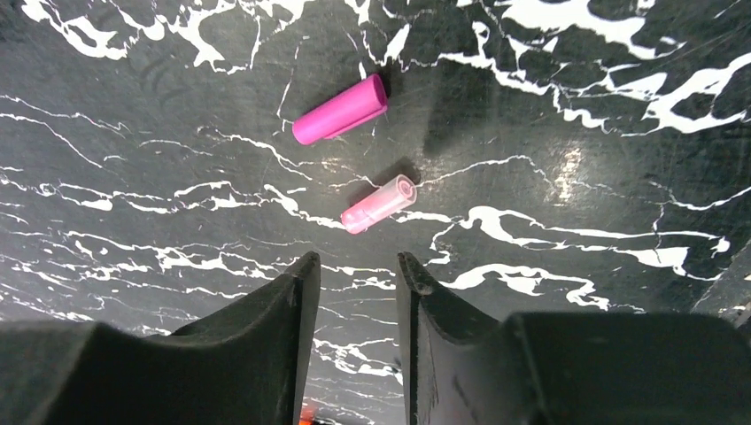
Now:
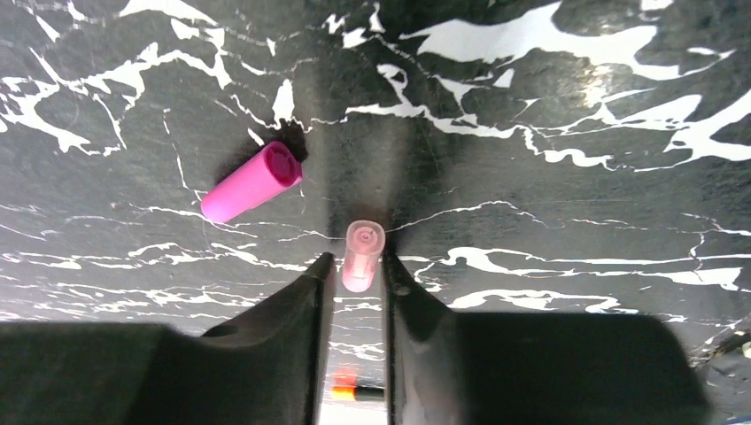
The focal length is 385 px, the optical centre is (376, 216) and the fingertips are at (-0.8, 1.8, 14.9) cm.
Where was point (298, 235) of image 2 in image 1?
[350, 180]
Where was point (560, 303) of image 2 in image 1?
[546, 286]
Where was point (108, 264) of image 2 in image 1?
[144, 205]
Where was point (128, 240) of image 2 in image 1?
[186, 174]
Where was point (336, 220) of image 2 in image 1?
[389, 166]
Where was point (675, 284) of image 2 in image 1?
[640, 265]
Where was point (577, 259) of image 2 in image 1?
[569, 229]
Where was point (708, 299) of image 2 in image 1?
[663, 287]
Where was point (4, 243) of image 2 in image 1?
[56, 168]
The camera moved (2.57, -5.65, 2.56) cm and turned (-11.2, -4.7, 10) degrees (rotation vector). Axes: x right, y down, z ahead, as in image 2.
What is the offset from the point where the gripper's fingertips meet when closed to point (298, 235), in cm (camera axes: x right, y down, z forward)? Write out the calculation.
In image 1: (350, 180)
Lens distortion: small
Without the rotation = (350, 180) rotated by (11.2, 4.7, -10) degrees = (368, 105)
Parallax in y = 105 - 235 = -130 px
Pixels from centre = 105 - 216 = -111 px
Depth = (focal length * move down - pixels from centre * move ahead) / parallax = (385 * (-5.65) - (-111) * 2.56) / (-130) = (-2175.25 - (-284.16)) / (-130) = -1891.09 / (-130) = 14.5 cm
Right of the camera = (x - centre x) * depth / focal length = (298 - 376) * 14.5 / 385 = -2.9 cm
Down from the camera = (y - centre y) * depth / focal length = (235 - 216) * 14.5 / 385 = 0.7 cm
Offset = (right, down, depth) - fingertips = (-2.9, 0.7, 14.5) - (-0.8, 1.8, 14.9) = (-2.1, -1.1, -0.4) cm
Between the fingers? maybe
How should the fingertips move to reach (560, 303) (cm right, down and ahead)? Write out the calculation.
In image 1: (546, 286)
Lens distortion: small
Without the rotation = (546, 286) rotated by (11.2, 4.7, -10) degrees = (587, 177)
Parallax in y = 177 - 303 = -126 px
Pixels from centre = 177 - 216 = -39 px
Depth = (focal length * move down - pixels from centre * move ahead) / parallax = (385 * (-5.65) - (-39) * 2.56) / (-126) = (-2175.25 - (-99.84)) / (-126) = -2075.41 / (-126) = 16.5 cm
Right of the camera = (x - centre x) * depth / focal length = (560 - 376) * 16.5 / 385 = 7.9 cm
Down from the camera = (y - centre y) * depth / focal length = (303 - 216) * 16.5 / 385 = 3.7 cm
Offset = (right, down, depth) - fingertips = (7.9, 3.7, 16.5) - (-0.8, 1.8, 14.9) = (8.7, 1.9, 1.6) cm
Between the fingers? no
